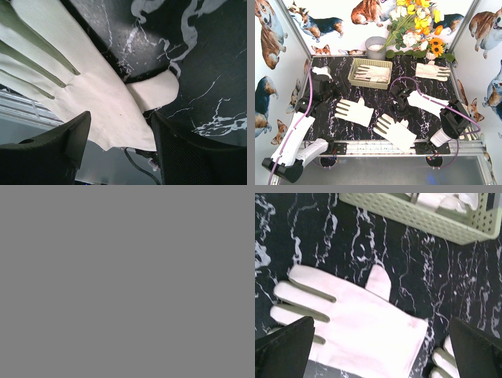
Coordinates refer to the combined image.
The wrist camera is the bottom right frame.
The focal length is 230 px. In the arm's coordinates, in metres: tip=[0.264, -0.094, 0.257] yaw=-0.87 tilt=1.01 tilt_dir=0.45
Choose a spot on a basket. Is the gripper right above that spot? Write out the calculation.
Basket: pixel (456, 230)
Spot straight below the gripper: (328, 316)
Offset right in the picture: about 0.213 m
Offset up in the picture: about 0.155 m
Picture right, in the arm's axes = (cos(yaw), sin(yaw)) = (cos(-0.87), sin(-0.87)) = (0.645, -0.764)
Picture up, in the arm's axes = (-sin(yaw), cos(yaw)) = (0.764, 0.645)
Move = offset right * picture right + offset up * picture up = 0.213 * (0.645, -0.764) + 0.155 * (0.764, 0.645) = (0.256, -0.063) m
Target = tip + move = (0.264, -0.094) + (0.256, -0.063) = (0.520, -0.157) m
Distance to move = sqrt(0.256^2 + (-0.063)^2) = 0.264 m
Lined up (within 0.02 m)? 0.264 >= 0.02, so no
